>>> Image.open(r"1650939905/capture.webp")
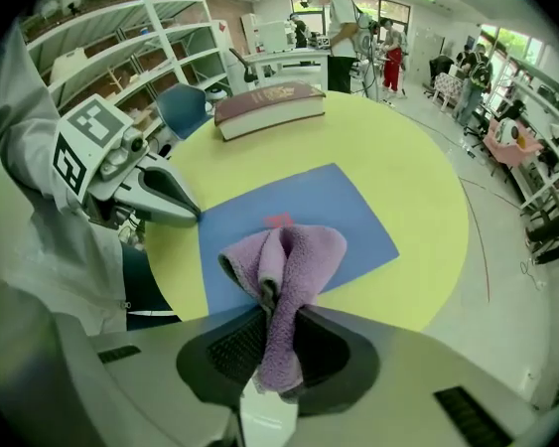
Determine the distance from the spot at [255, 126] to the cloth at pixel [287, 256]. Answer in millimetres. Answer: 288
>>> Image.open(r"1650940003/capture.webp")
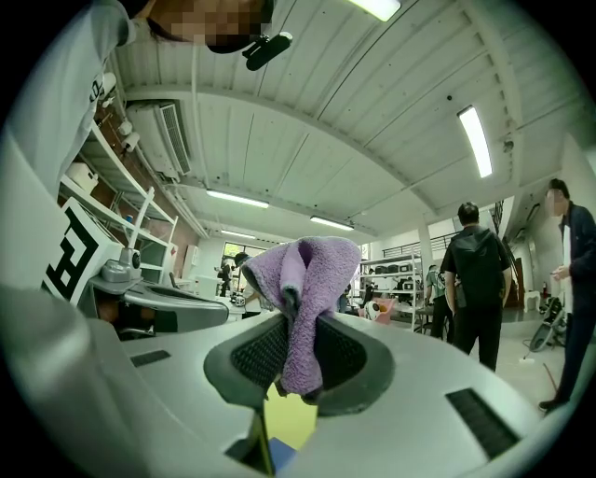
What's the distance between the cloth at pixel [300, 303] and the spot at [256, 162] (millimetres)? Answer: 2767
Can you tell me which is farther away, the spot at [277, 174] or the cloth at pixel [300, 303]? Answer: spot at [277, 174]
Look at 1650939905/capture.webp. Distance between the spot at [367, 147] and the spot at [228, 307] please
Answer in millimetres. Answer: 314
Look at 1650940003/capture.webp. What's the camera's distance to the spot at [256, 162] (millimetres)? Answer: 2274
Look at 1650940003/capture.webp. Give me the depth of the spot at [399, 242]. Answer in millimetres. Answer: 4083
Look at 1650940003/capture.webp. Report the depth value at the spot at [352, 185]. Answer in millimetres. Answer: 2664
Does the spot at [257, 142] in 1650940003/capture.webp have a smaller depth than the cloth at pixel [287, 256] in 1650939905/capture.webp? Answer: no
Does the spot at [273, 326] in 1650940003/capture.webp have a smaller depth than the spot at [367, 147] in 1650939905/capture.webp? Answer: yes
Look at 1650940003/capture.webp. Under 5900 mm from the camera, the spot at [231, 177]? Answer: yes
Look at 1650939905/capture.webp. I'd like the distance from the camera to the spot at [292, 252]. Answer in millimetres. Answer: 109
